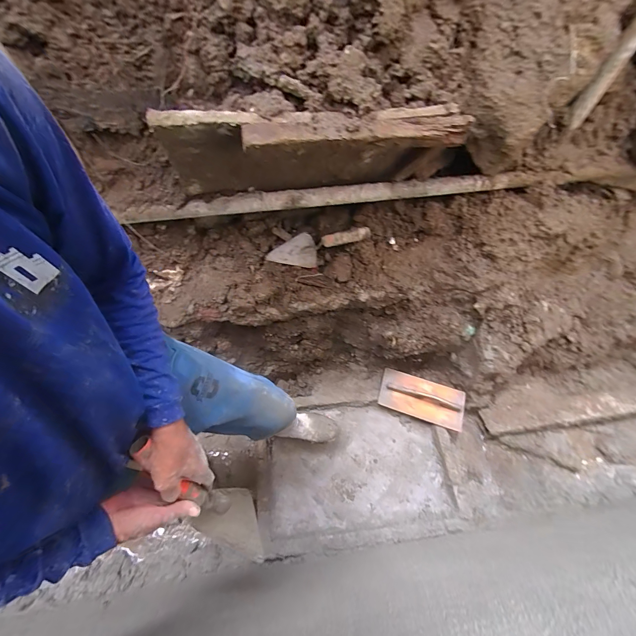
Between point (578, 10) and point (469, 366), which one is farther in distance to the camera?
point (469, 366)

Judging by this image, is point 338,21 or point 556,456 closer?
point 338,21

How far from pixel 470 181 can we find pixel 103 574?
1.658 metres

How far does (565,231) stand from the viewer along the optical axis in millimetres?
992

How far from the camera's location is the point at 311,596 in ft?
1.988

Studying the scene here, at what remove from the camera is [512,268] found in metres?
1.013

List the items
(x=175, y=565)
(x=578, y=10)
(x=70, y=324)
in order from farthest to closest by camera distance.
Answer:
1. (x=175, y=565)
2. (x=578, y=10)
3. (x=70, y=324)

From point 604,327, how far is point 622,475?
560 mm

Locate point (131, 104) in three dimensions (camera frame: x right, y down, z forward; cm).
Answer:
(-42.1, -48.2, 71.6)

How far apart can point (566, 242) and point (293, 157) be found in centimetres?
91.2

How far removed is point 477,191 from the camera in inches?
36.68

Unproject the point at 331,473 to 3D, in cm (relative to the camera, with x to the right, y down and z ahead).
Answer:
(5.0, 57.1, 116.7)

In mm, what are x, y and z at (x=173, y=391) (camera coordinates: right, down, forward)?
(-199, 102, 437)

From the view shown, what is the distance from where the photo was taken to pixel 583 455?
4.030 ft

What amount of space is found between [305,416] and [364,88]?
3.152 feet

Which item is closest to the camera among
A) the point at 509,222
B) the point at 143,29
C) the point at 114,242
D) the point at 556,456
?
the point at 114,242

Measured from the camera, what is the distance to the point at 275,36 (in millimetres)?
508

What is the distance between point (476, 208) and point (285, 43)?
0.693 metres

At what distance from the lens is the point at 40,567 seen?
366 millimetres

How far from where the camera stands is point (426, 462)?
118.9 cm

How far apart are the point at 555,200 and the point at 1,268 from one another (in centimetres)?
121.8

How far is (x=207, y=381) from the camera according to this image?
0.580 metres

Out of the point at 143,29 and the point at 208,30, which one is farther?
the point at 143,29
